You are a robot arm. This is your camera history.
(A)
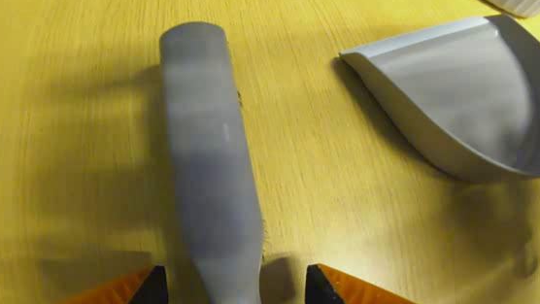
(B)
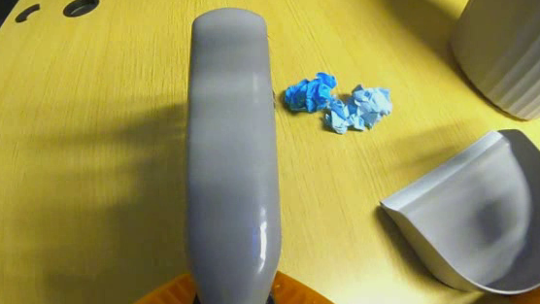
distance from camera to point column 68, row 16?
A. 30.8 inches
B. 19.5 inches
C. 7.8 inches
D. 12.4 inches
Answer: D
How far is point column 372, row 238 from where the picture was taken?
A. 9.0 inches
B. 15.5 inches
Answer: A
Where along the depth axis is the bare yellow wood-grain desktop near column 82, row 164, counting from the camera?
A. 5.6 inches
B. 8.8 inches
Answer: B
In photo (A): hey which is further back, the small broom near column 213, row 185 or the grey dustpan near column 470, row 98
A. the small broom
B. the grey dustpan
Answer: B
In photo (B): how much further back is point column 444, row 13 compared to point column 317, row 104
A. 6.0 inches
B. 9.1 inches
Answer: A
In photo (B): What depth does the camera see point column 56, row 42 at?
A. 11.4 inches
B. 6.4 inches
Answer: A
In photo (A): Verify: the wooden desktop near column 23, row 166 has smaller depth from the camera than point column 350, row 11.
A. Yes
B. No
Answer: A
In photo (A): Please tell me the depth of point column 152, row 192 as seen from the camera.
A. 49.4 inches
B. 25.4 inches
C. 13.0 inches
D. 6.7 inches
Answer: D
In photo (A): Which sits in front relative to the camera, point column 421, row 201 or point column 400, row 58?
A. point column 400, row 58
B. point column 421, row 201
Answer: B
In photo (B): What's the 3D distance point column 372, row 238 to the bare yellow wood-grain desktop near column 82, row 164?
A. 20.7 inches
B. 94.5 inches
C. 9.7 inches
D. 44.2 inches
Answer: C
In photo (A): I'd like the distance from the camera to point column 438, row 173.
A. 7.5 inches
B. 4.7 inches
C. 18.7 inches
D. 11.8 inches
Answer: A
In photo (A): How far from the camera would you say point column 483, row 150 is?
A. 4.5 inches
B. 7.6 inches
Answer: B
